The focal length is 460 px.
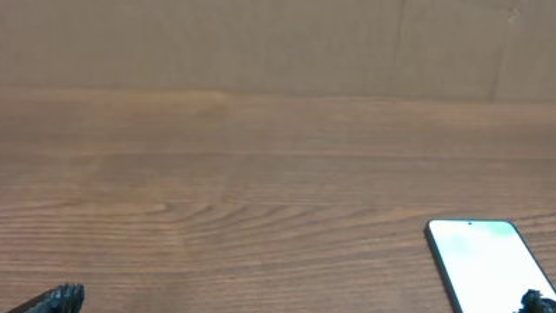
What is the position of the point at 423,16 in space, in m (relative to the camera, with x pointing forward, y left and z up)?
(0.557, -0.182, 0.175)

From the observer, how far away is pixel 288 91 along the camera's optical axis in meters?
0.605

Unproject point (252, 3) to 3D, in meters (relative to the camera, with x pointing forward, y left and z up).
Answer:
(0.551, 0.030, 0.184)

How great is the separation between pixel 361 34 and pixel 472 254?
0.327m

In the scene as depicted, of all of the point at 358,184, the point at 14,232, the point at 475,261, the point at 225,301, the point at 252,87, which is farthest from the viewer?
the point at 252,87

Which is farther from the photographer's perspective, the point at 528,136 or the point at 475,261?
the point at 528,136

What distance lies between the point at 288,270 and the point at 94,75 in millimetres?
401

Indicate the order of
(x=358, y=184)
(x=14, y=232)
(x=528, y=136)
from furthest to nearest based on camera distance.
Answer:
(x=528, y=136) → (x=358, y=184) → (x=14, y=232)

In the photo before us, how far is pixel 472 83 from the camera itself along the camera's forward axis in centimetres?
59.9

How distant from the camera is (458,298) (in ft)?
1.003

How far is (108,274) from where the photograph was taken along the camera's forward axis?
1.084ft

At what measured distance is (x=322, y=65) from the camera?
58.8 centimetres

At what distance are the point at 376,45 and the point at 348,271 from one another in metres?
0.339

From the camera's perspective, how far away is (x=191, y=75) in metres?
0.595

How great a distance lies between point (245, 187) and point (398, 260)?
15.5 cm

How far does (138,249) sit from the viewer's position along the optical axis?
353 mm

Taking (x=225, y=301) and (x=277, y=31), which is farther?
(x=277, y=31)

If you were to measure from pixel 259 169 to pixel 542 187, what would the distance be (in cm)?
28.1

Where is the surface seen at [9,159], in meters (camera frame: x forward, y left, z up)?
(0.458, 0.260, -0.003)

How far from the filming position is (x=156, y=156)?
46.8 cm

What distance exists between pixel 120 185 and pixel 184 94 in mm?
207

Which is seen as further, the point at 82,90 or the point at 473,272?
the point at 82,90

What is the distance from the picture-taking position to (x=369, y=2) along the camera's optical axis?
54.9 cm
